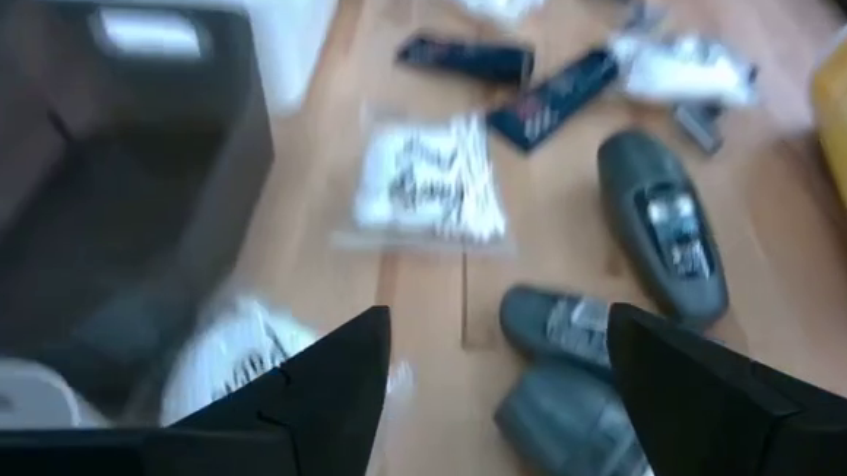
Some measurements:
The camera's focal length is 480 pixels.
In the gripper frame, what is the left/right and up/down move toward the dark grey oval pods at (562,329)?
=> 0.032 meters to the right and 0.050 meters down
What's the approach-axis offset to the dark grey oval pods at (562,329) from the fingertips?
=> 0.090 meters
